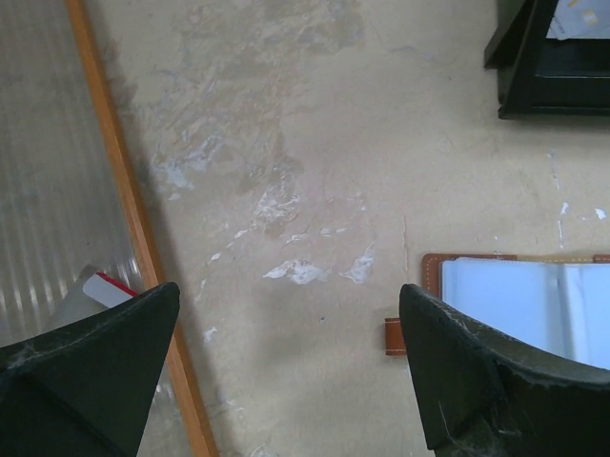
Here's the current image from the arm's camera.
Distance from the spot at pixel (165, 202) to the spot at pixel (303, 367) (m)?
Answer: 0.146 m
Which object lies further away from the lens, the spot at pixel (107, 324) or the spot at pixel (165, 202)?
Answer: the spot at pixel (165, 202)
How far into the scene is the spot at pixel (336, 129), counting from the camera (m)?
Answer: 0.260 m
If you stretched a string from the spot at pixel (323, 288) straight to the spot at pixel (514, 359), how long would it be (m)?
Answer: 0.165 m
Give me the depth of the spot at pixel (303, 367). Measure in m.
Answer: 0.229 m
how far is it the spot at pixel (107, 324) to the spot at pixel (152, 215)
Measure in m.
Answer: 0.173 m
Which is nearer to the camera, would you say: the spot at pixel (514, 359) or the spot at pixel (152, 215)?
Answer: the spot at pixel (514, 359)
